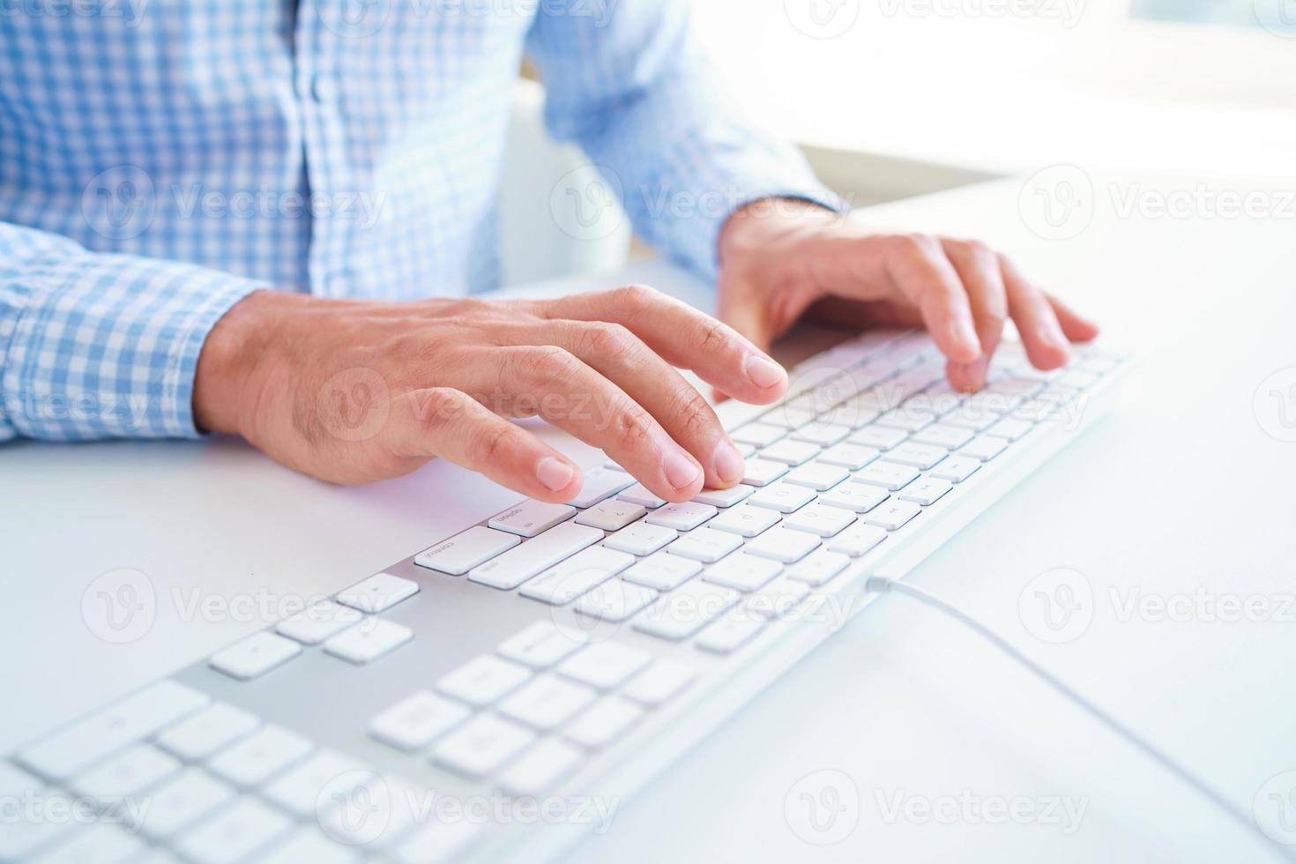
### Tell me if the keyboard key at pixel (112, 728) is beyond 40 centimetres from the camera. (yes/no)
No

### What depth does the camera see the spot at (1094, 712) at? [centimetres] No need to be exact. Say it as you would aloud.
Twenty-three centimetres

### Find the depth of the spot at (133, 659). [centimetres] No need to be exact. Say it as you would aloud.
Twenty-four centimetres

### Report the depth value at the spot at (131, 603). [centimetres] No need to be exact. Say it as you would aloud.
Twenty-six centimetres

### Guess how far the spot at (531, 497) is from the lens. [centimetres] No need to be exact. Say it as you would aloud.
Twenty-eight centimetres

